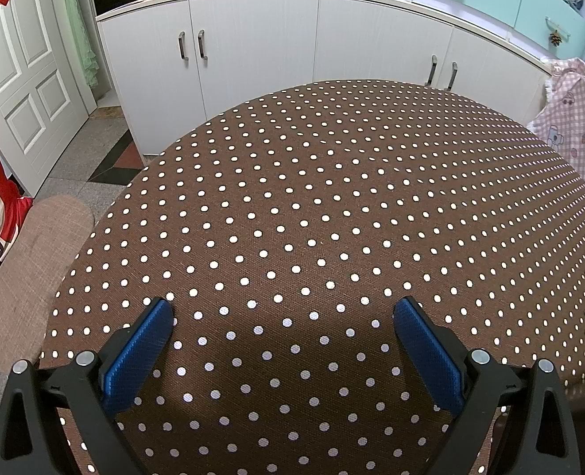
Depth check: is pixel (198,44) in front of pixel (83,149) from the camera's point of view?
yes
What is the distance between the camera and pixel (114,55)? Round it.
0.66 m
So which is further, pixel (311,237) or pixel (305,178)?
pixel (305,178)
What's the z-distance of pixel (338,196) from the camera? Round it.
0.15 m
